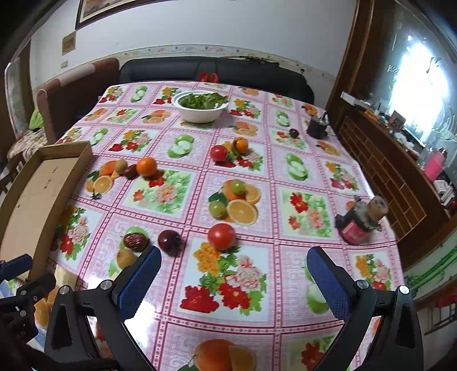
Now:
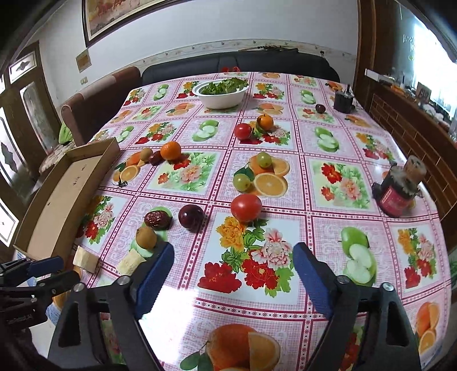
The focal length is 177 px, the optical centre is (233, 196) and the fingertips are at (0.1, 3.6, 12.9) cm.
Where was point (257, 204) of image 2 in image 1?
[231, 233]
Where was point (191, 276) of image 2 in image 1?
[173, 298]
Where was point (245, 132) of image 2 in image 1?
[221, 155]
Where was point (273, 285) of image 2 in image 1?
[246, 306]
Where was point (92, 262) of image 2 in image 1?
[72, 281]
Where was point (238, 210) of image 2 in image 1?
[214, 239]
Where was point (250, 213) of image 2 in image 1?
[225, 243]
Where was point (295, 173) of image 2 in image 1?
[265, 201]
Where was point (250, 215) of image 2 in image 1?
[225, 244]
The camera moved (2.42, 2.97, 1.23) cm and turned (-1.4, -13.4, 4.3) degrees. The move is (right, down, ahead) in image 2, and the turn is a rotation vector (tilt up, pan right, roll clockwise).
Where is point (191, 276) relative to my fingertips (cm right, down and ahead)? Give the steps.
Same point in image 1: (173, 298)
Lens distortion: too large to triangulate
Depth by eye ≈ 16.0 cm
Right of the camera ≈ -4.1 cm
Down from the camera ≈ 8.0 cm
Offset = (right, down, depth) - fingertips = (-4.1, 8.0, 16.0) - (0.1, 3.6, 12.9) = (-4.2, 4.4, 3.1) cm
Between the fingers? no
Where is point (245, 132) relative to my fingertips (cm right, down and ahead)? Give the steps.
Same point in image 1: (221, 155)
Lens distortion: too large to triangulate
Depth by eye ≈ 29.6 cm
Right of the camera ≈ 2.2 cm
Down from the camera ≈ -11.2 cm
Offset = (right, down, depth) - fingertips = (2.2, -11.2, 29.6) - (0.1, 3.6, 12.9) = (2.1, -14.8, 16.7) cm
Between the fingers? no
